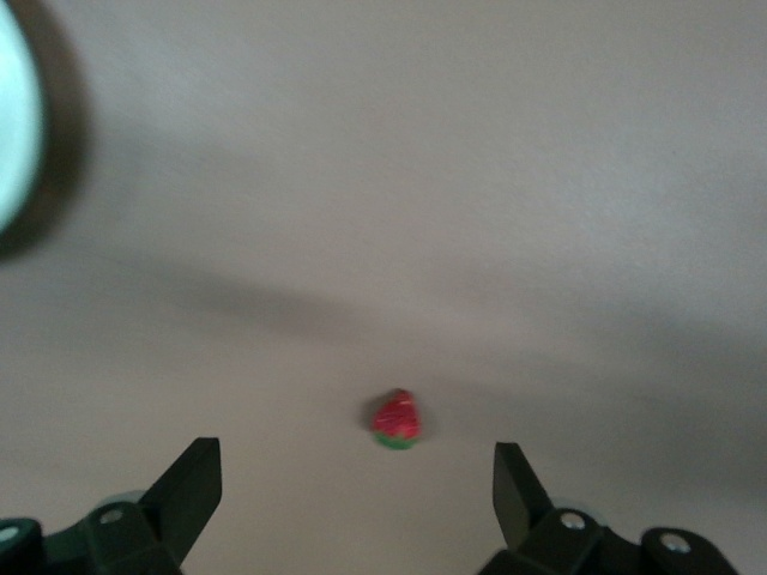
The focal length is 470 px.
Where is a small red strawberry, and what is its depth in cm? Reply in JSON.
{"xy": [396, 422], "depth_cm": 29.4}
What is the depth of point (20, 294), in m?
0.30
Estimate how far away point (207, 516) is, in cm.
14.2
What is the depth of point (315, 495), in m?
0.33
